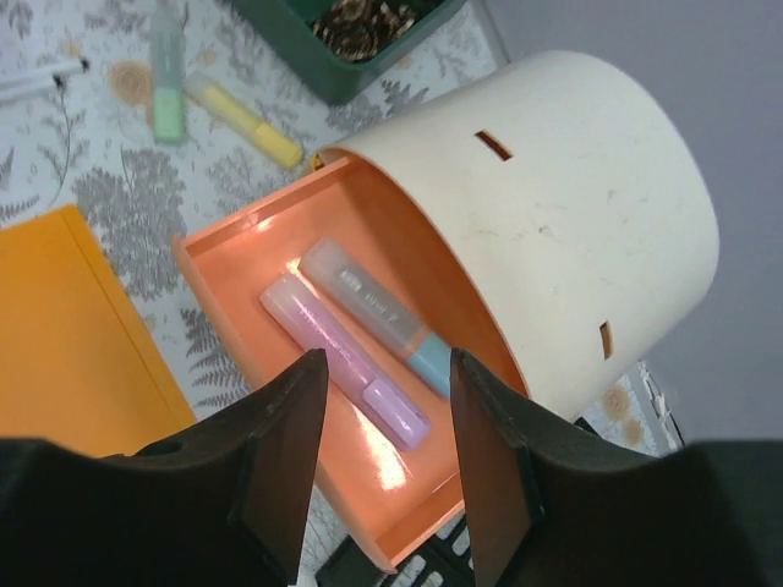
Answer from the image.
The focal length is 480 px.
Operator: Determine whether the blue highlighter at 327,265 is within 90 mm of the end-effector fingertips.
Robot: no
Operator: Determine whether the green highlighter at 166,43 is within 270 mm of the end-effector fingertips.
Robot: no
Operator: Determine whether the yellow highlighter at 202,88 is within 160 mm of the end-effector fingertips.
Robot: no
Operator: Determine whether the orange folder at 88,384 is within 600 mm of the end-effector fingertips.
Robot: yes
